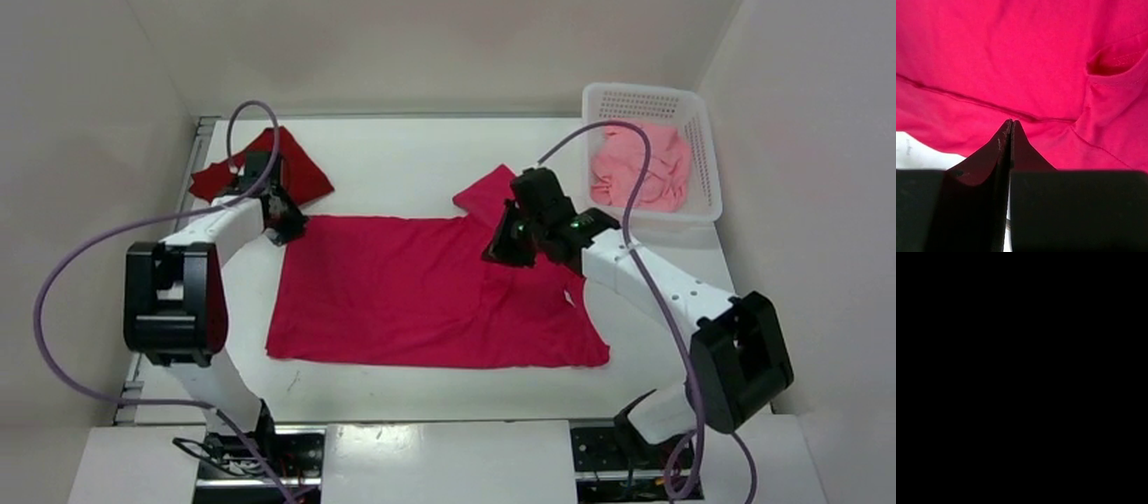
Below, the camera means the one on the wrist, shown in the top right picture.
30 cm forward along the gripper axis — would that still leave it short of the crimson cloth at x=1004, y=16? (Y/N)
N
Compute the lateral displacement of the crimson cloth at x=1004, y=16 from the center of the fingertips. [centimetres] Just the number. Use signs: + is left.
1.4
